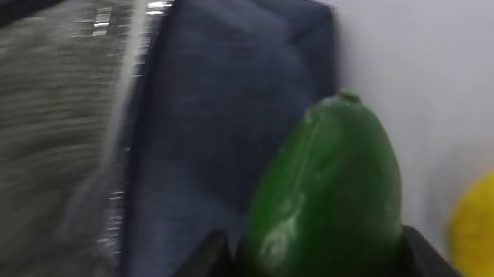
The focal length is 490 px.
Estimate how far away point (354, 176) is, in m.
0.096
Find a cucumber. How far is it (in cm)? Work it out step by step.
Location: (316, 265)
Edge pixels: (239, 249), (396, 269)
Size in pixels = √((396 - 239)² + (269 - 249)²) = 158 px
Real size ≈ 3.3 cm
Depth = focal length × real size / size in pixels = 490 × 3.3 / 158 = 10.2 cm
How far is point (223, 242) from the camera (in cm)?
10.7
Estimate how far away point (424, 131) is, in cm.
27.2
